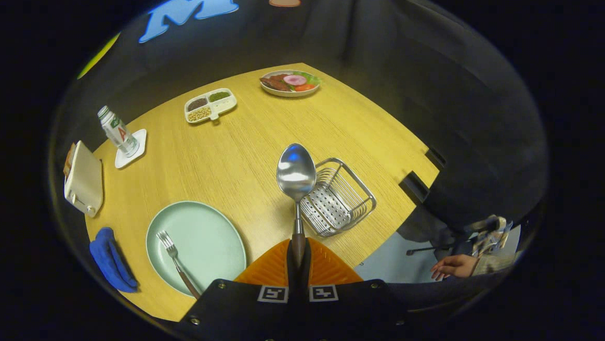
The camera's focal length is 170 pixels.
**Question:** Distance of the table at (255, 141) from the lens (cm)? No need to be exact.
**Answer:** 38 cm

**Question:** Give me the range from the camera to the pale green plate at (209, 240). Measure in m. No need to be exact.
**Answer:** 0.24 m

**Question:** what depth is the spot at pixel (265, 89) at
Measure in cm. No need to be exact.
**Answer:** 50 cm

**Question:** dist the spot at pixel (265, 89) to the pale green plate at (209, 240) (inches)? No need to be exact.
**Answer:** 21 in

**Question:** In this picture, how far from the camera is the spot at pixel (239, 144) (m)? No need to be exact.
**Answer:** 0.37 m

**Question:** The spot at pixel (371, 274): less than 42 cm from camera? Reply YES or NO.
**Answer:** NO

